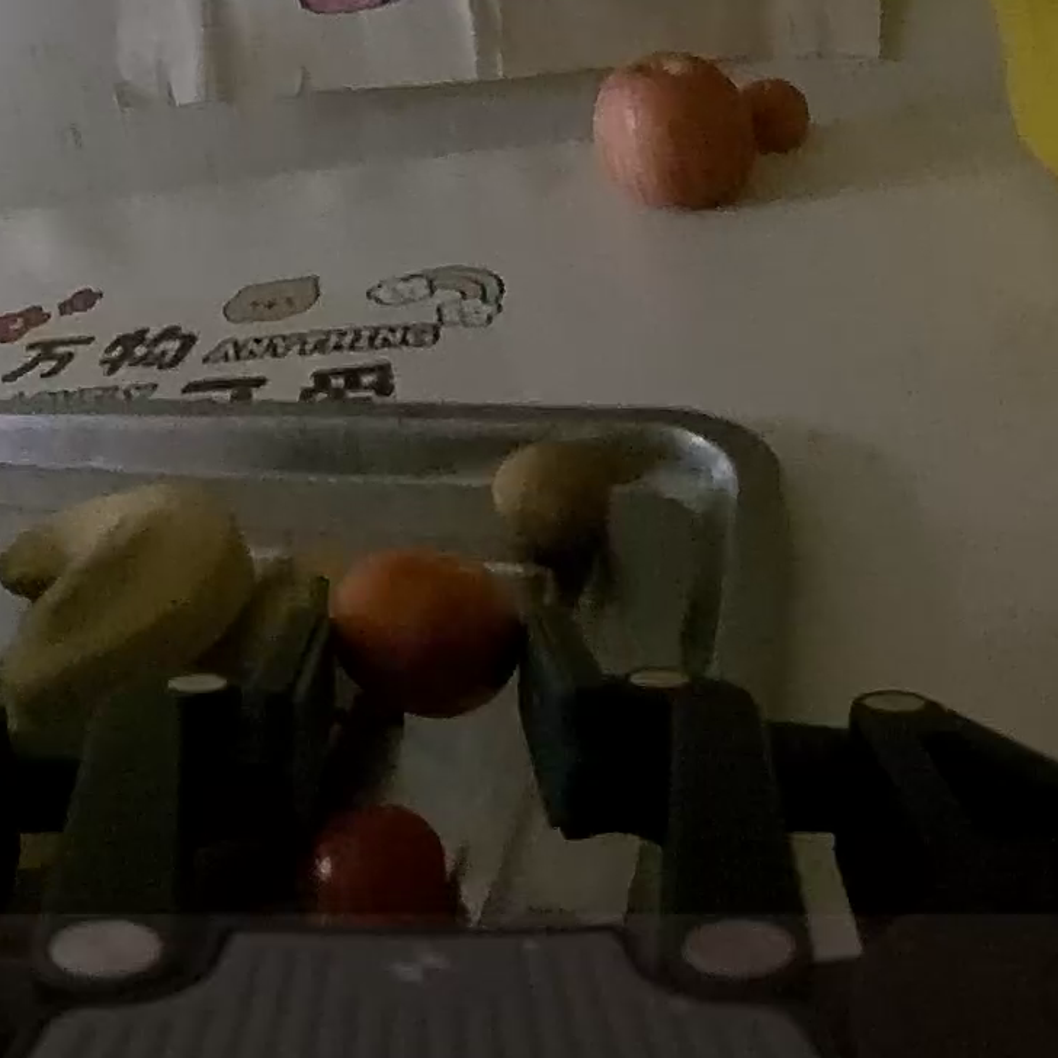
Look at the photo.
(1) If the smaller orange fruit @ (776,114) and the small red fruit @ (380,863) swapped places, would the smaller orange fruit @ (776,114) end up farther right in the picture?
Solution: no
(2) Would the loose apple take up less room on the table than the small orange fruit @ (426,632)?
Solution: no
(3) Going to the loose apple after the yellow banana, would the gripper head right or left?
Solution: right
(4) A person faces the camera. To push the yellow banana toward the loose apple, which way should they slide it, their left or right?
Solution: left
(5) If the smaller orange fruit @ (776,114) and the small orange fruit @ (426,632) were packed into a tray keeping their left-to-right order from the photo, which end would the small orange fruit @ (426,632) go in, right or left?
Solution: left
(6) If the two were slid sideways, each keeping its distance from the camera, until they overlapped in the picture, which of the loose apple or the small red fruit @ (380,863) would be on top?
Solution: the small red fruit
